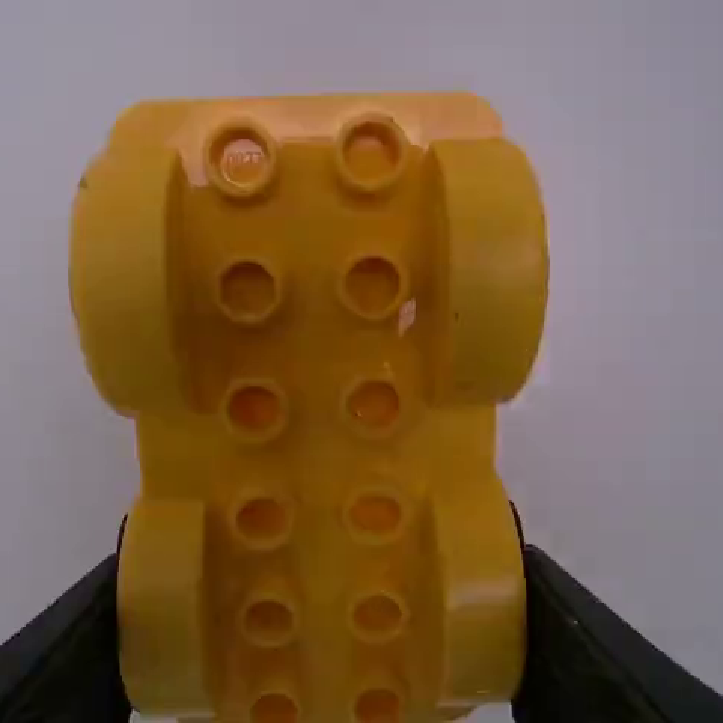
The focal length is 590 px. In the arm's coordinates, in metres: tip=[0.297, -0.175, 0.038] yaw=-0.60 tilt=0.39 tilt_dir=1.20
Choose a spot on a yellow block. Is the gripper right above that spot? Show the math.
Yellow block: at (311, 274)
Spot straight below the gripper: (324, 580)
Gap right in the image ≈ 0.000 m
Gap up in the image ≈ 0.047 m
Image right, in the arm's axes = (cos(yaw), sin(yaw)) = (cos(-0.60), sin(-0.60)) = (0.825, -0.565)
Image up, in the arm's axes = (-sin(yaw), cos(yaw)) = (0.565, 0.825)
Move = gap right × image right + gap up × image up = 0.000 × (0.825, -0.565) + 0.047 × (0.565, 0.825) = (0.027, 0.039) m
Target = tip + move = (0.297, -0.175) + (0.027, 0.039) = (0.324, -0.136) m
Distance to move = √(0.027² + 0.039²) = 0.047 m
Lined up (within 0.02 m)? 0.047 ≥ 0.02, so no
